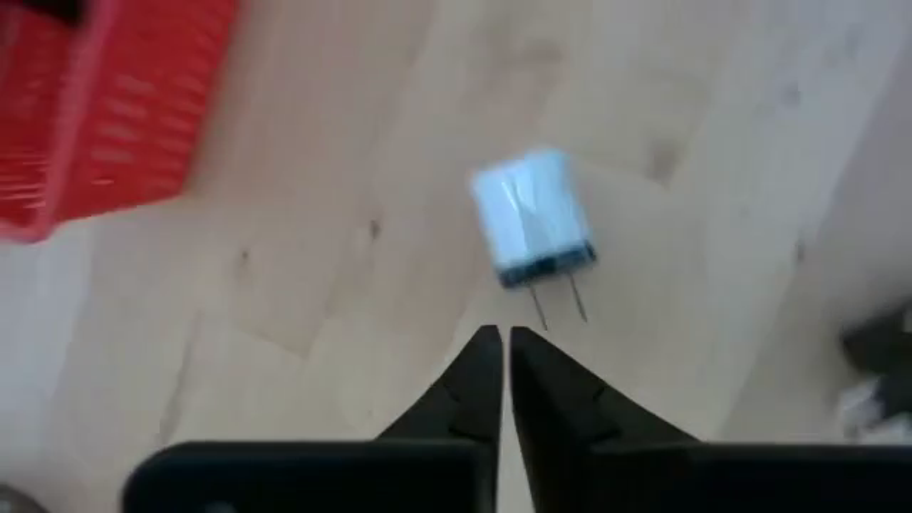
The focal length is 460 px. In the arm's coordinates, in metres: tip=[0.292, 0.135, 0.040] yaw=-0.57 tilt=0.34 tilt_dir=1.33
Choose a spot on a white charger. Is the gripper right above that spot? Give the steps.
White charger: pixel (535, 218)
Going straight down, the gripper lands at: (506, 315)
Error right in the image ≈ 0.009 m
Error up in the image ≈ 0.031 m
Image right, in the arm's axes = (cos(yaw), sin(yaw)) = (cos(-0.57), sin(-0.57)) = (0.842, -0.540)
Image up, in the arm's axes = (-sin(yaw), cos(yaw)) = (0.540, 0.842)
Move = error right * image right + error up * image up = 0.009 * (0.842, -0.540) + 0.031 * (0.540, 0.842) = (0.024, 0.021) m
Target = tip + move = (0.292, 0.135) + (0.024, 0.021) = (0.316, 0.156) m
Distance to move = sqrt(0.024^2 + 0.021^2) = 0.032 m
Lined up (within 0.02 m)? 0.032 >= 0.02, so no
